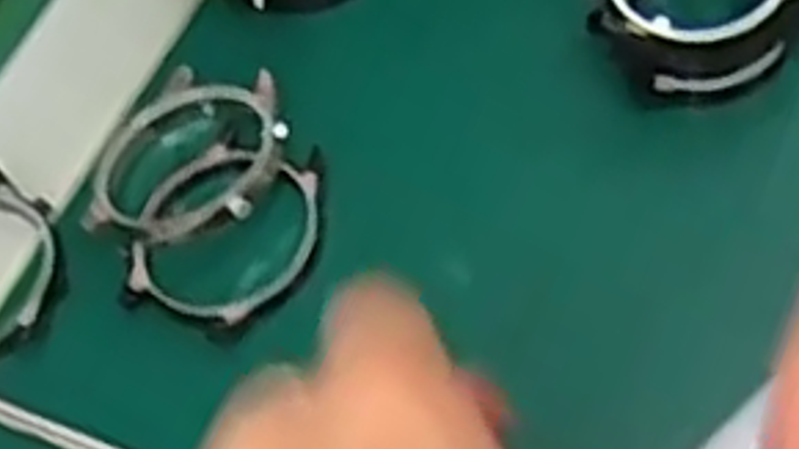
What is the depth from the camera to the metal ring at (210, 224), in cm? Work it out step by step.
Opposite edges: (127, 241), (322, 241)
Physical size parallel to the image plane ≈ 4.7 cm
Apparent size = 322 - 127 = 195 px
Focal length ≈ 1540 px
Depth = focal length · physical size / apparent size = 1540 · 4.7 / 195 = 37.1 cm
